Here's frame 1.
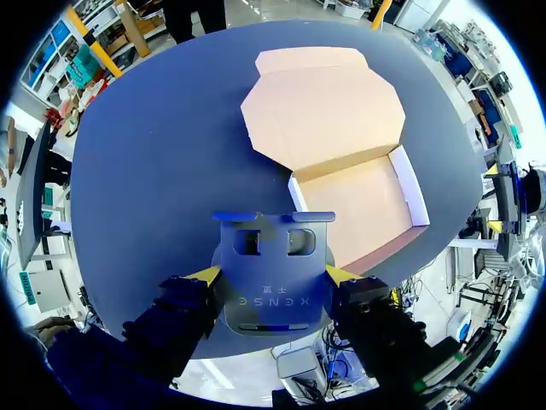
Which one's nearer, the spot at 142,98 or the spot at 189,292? The spot at 189,292
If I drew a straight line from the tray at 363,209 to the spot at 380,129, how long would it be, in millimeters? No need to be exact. 123 mm
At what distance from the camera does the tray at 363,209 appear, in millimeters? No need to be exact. 247 mm
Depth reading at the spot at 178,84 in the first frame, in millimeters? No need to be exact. 266 mm
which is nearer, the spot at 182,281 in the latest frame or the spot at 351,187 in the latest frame The spot at 182,281 in the latest frame
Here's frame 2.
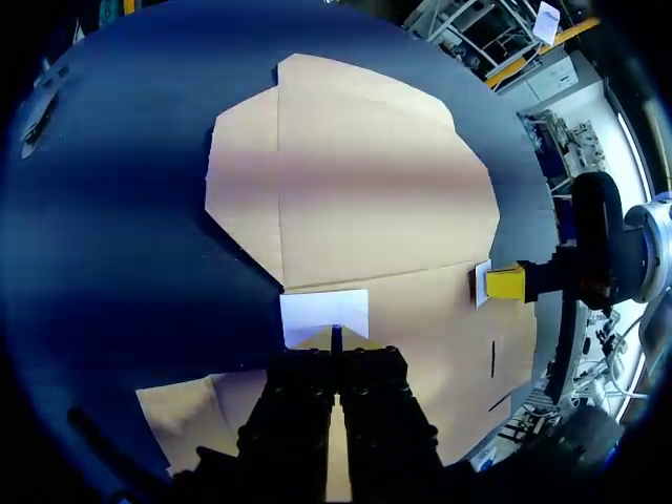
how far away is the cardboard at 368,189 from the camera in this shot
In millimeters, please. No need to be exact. 131 mm
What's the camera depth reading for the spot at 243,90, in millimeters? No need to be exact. 111 mm
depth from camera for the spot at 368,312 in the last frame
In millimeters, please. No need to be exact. 118 mm
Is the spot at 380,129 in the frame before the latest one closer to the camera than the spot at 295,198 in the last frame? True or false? False
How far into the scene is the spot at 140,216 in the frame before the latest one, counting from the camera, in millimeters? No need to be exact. 232 mm
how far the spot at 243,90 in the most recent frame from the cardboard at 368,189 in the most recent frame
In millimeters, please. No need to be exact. 109 mm
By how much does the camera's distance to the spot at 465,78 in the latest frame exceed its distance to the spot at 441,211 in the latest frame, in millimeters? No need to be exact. 120 mm
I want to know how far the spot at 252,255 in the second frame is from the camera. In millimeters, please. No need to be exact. 99 mm
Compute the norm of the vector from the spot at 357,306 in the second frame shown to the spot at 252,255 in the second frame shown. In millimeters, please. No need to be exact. 60 mm
